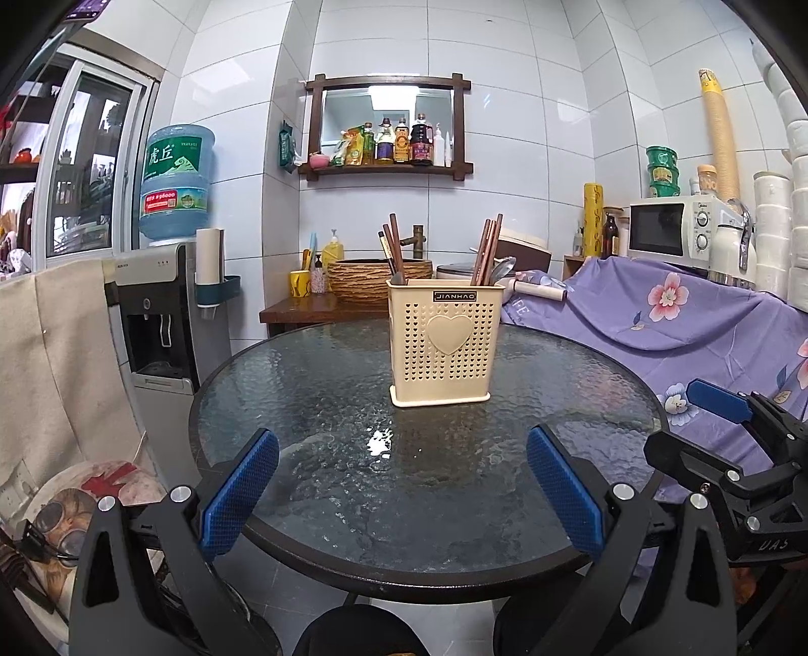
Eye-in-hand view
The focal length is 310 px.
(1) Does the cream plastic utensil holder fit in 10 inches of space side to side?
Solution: Yes
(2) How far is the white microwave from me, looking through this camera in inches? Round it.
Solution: 31
